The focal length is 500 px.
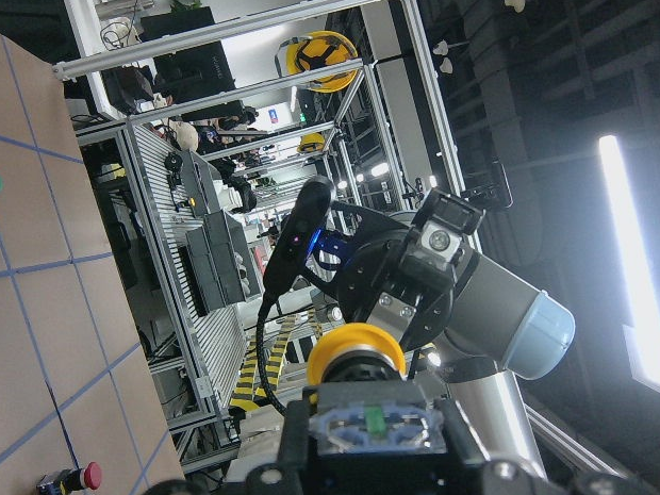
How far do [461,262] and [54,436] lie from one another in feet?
2.173

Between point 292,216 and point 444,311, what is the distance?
4.41 inches

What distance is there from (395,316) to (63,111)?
1.143 meters

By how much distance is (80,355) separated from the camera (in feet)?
2.908

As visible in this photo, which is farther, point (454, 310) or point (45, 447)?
point (45, 447)

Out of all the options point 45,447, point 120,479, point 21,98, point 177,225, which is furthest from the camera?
point 177,225

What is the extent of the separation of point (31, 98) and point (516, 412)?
104.5 cm

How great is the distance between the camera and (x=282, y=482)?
0.360 feet

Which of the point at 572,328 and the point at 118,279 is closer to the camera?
the point at 572,328

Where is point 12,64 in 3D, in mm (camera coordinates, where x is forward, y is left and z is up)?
(966, 613, 353)

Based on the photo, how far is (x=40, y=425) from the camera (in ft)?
2.327

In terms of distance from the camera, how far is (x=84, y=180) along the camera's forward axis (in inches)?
45.08

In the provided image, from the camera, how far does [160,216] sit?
1.738 m

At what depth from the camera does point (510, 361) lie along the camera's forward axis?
0.456 metres

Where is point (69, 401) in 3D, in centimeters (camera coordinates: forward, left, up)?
(80.5, 41.8, -24.8)

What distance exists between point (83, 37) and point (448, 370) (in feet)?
5.857

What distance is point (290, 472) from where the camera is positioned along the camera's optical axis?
0.375 ft

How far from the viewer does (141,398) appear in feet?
3.554

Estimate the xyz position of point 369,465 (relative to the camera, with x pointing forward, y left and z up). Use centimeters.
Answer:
(12.4, -1.0, -5.5)

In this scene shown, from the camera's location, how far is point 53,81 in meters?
1.139

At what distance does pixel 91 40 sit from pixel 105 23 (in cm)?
27.8

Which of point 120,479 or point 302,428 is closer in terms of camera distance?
point 302,428

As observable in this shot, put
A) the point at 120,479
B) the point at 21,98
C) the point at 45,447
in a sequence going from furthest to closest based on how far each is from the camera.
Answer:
the point at 21,98 > the point at 120,479 > the point at 45,447
